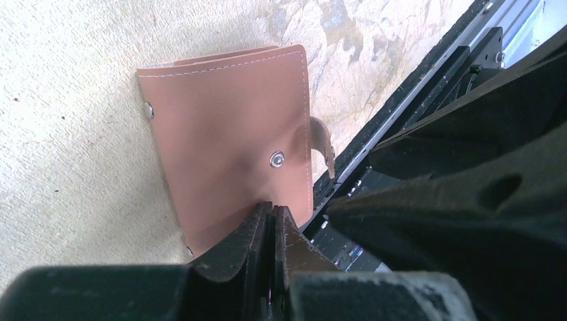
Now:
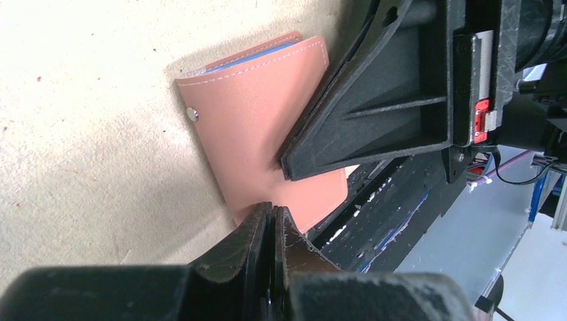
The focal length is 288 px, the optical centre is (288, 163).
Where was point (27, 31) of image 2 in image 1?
out of view
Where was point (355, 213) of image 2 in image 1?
[323, 225]
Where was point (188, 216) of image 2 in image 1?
hidden
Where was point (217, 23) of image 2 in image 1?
[107, 52]
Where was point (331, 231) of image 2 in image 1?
hidden
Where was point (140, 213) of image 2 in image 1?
hidden
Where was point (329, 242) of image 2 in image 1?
hidden
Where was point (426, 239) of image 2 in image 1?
hidden
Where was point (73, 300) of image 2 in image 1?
on the gripper
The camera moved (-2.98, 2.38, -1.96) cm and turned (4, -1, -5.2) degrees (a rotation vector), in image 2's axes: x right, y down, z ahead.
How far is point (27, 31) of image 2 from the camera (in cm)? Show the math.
Same point in image 1: out of view, so can't triangulate
Depth ≈ 9.2 cm
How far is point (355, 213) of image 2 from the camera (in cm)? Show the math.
Same point in image 1: (323, 225)
Lens distortion: small
With the camera's turn undone = (323, 225) rotated by (-4, 1, 5.2) degrees = (322, 250)
Disparity in y = 250 − 213 = 37 px
Pixels from centre = 250 − 163 = 87 px
Depth = (focal length × move down − pixels from centre × move ahead) / disparity = (288 × 2.38 − 87 × (-1.96)) / 37 = (685.44 − (-170.52)) / 37 = 855.96 / 37 = 23.1 cm
